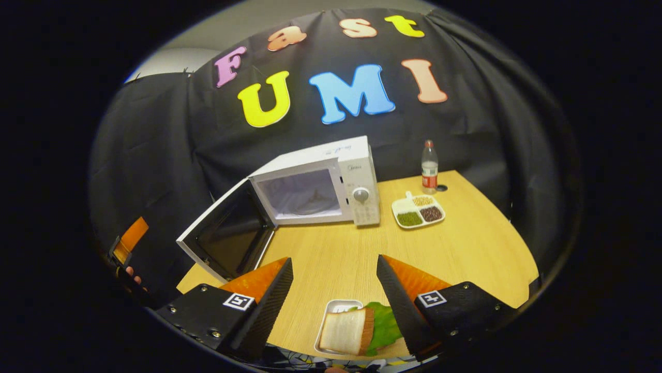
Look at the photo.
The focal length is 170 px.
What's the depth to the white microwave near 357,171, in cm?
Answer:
41.2 centimetres.
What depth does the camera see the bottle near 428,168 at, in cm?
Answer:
51.7 centimetres.
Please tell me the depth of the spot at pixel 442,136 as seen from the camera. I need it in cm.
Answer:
62.2 centimetres.
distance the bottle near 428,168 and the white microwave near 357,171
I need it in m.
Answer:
0.302 metres.
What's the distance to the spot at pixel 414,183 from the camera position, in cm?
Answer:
68.6 centimetres.
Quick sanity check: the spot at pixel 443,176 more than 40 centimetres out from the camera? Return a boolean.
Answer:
True
